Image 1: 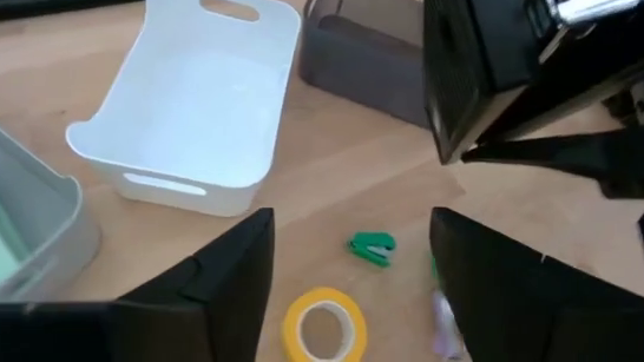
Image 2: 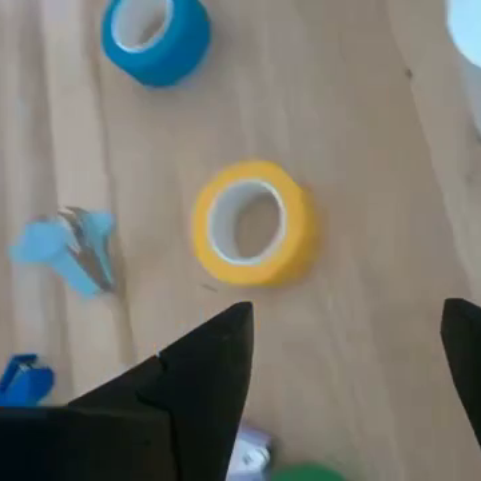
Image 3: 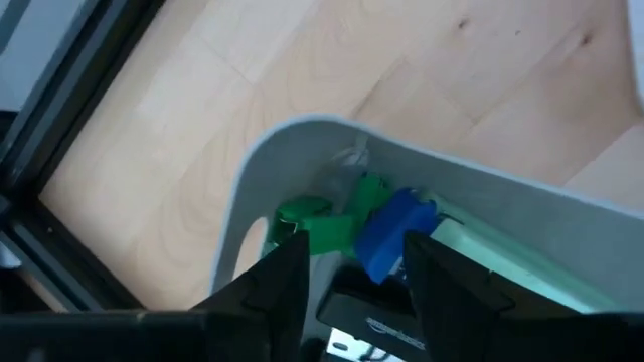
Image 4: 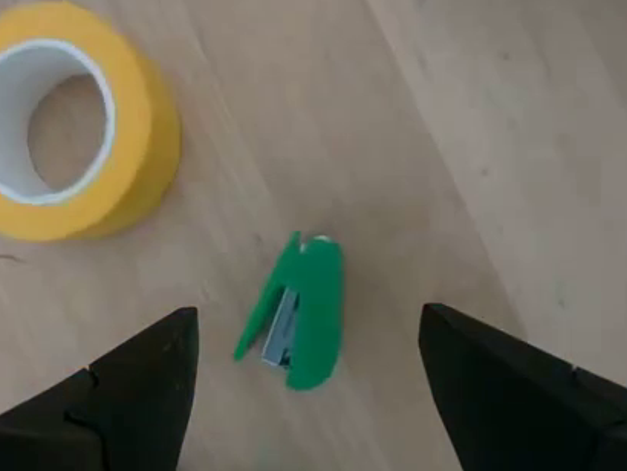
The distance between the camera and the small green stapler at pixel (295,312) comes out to 12.9 centimeters.
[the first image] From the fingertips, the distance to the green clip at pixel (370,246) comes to 22.9 centimeters.
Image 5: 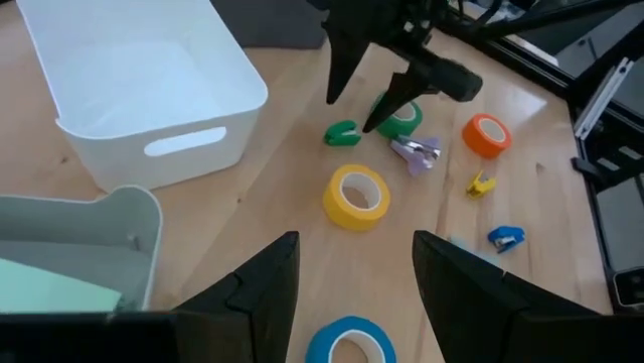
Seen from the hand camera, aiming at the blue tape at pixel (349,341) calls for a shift down.
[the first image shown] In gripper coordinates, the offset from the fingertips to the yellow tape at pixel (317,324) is 0.9 centimeters left, 17.3 centimeters down and 13.9 centimeters forward.
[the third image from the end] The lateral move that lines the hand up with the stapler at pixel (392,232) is 1.5 centimeters right.
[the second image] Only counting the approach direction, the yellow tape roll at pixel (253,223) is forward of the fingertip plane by 12.7 centimeters.
